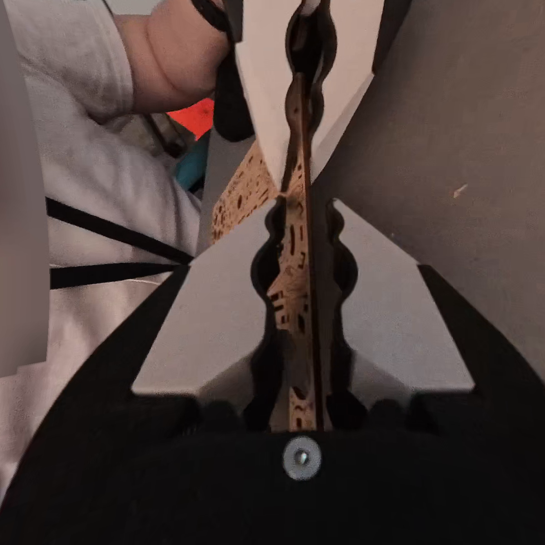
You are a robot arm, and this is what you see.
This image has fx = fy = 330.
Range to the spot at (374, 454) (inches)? 2.1 inches
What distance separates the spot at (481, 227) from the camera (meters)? 0.139 meters
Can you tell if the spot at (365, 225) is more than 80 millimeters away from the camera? yes
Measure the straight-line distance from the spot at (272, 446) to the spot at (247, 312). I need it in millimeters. 33 millimeters
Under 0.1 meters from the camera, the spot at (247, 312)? yes
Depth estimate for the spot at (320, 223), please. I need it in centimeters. 21.2 centimeters
